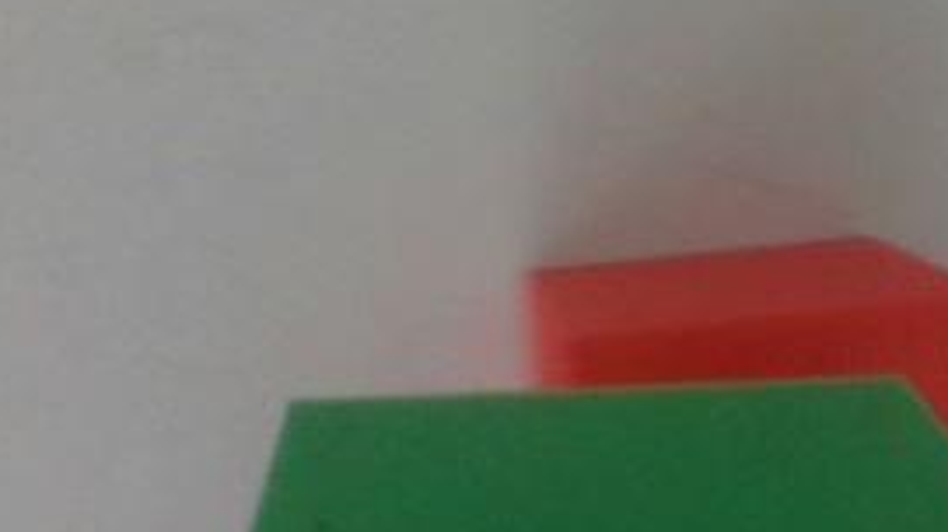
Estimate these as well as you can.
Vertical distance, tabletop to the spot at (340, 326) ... 0 centimeters.
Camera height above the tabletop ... 22 centimeters.
